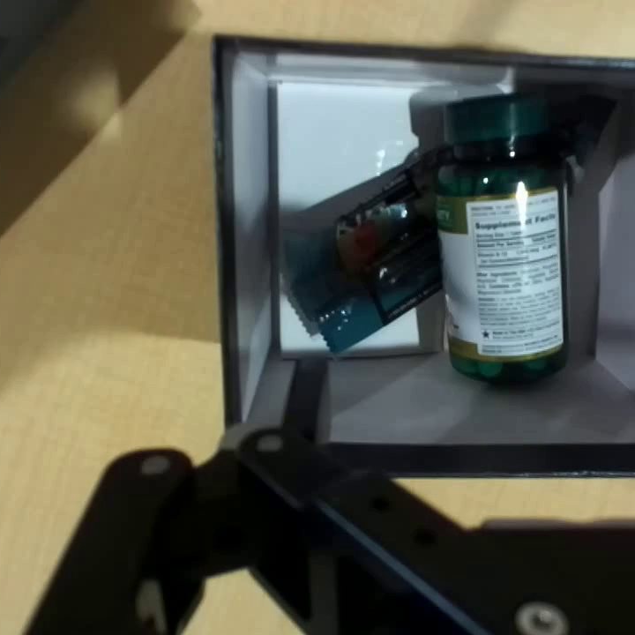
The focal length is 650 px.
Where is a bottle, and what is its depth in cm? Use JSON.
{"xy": [501, 197], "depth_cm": 23.9}
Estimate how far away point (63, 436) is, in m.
0.31
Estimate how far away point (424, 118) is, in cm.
27.0
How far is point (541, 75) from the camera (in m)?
0.20
